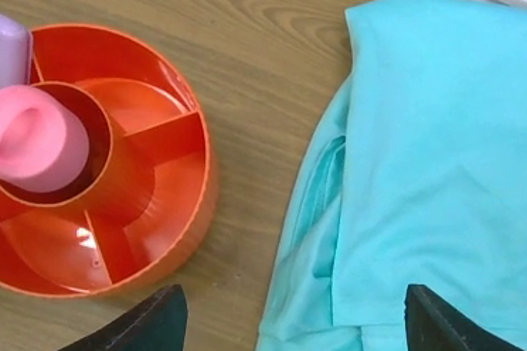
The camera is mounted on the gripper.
Right now, the teal cloth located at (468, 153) is 27 cm from the gripper tips.
